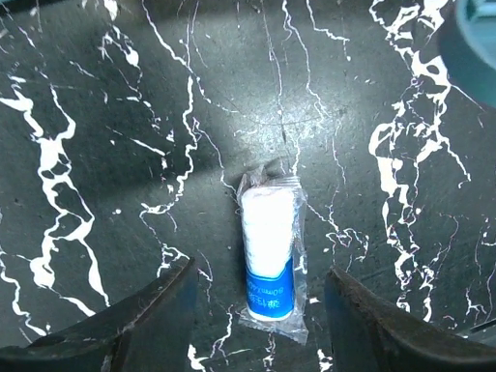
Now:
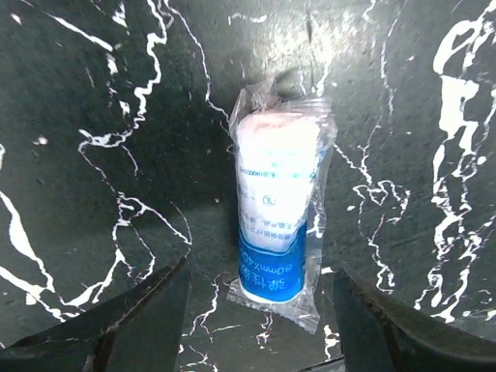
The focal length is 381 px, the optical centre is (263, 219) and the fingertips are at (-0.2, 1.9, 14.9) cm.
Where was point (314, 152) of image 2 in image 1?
[292, 210]
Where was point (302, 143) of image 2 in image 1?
[283, 204]
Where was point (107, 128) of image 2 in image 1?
[159, 201]
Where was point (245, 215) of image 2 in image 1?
[249, 253]
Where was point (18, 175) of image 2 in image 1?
[100, 234]
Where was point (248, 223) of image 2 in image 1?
[251, 259]
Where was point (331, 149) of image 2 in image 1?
[304, 208]
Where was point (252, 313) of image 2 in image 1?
[259, 337]
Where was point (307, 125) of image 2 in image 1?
[286, 193]
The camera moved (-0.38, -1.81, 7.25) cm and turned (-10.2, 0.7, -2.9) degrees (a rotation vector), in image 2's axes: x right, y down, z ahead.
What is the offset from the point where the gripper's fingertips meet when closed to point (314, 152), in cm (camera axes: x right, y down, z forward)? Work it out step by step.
Match in image 1: (292, 210)
Lens distortion: small
Corrected for the turn = (292, 210) rotated by (10.2, -0.7, 2.9) degrees = (290, 143)
Disparity in x = 290 - 314 = -24 px
Pixels from centre = 290 - 263 = 27 px
Depth = (focal length * move right - pixels from centre * move ahead) / disparity = (381 * (-0.38) - 27 * 7.25) / (-24) = (-144.78 - 195.75) / (-24) = -340.53 / (-24) = 14.2 cm
Right of the camera = (x - centre x) * depth / focal length = (314 - 263) * 14.2 / 381 = 1.9 cm
Down from the camera = (y - centre y) * depth / focal length = (152 - 219) * 14.2 / 381 = -2.5 cm
From the fingertips = (right, down, depth) - fingertips = (1.9, -2.5, 14.2) - (-0.2, 1.9, 14.9) = (2.1, -4.4, -0.7) cm
Would the fingertips close on that exact spot? no
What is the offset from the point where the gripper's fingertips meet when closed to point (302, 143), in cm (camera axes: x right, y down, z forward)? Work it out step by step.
Match in image 1: (283, 204)
Lens distortion: small
Corrected for the turn = (283, 204) rotated by (10.2, -0.7, 2.9) degrees = (281, 136)
Disparity in x = 281 - 302 = -21 px
Pixels from centre = 281 - 263 = 18 px
Depth = (focal length * move right - pixels from centre * move ahead) / disparity = (381 * (-0.38) - 18 * 7.25) / (-21) = (-144.78 - 130.5) / (-21) = -275.28 / (-21) = 13.1 cm
Right of the camera = (x - centre x) * depth / focal length = (302 - 263) * 13.1 / 381 = 1.3 cm
Down from the camera = (y - centre y) * depth / focal length = (143 - 219) * 13.1 / 381 = -2.6 cm
From the fingertips = (right, down, depth) - fingertips = (1.3, -2.6, 13.1) - (-0.2, 1.9, 14.9) = (1.5, -4.5, -1.8) cm
Would the fingertips close on that exact spot? no
